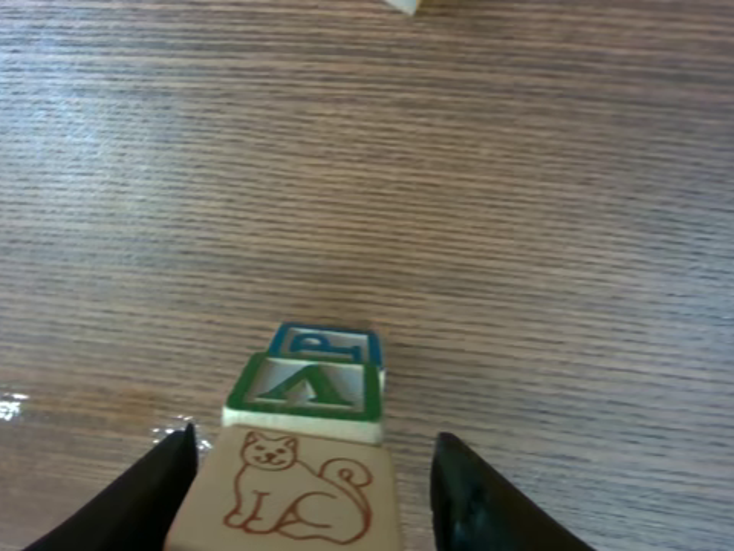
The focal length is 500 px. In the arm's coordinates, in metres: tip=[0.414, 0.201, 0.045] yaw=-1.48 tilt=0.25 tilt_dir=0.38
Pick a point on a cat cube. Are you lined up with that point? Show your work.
Cat cube: at (292, 490)
Going straight down, the gripper lands at: (312, 456)
Gap right in the image ≈ -0.002 m
Gap up in the image ≈ 0.005 m, after correcting for the viewing angle (in raw pixels, the point is below the landing spot)
Image right, in the arm's axes = (cos(yaw), sin(yaw)) = (cos(-1.48), sin(-1.48)) = (0.091, -0.996)
Image up, in the arm's axes = (-sin(yaw), cos(yaw)) = (0.996, 0.091)
Move = gap right × image right + gap up × image up = -0.002 × (0.091, -0.996) + 0.005 × (0.996, 0.091) = (0.005, 0.002) m
New position = tip + move = (0.414, 0.201) + (0.005, 0.002) = (0.419, 0.203) m
Distance to move = √(0.005² + 0.002²) = 0.005 m
Lined up (within 0.02 m)? 0.005 < 0.02, so yes
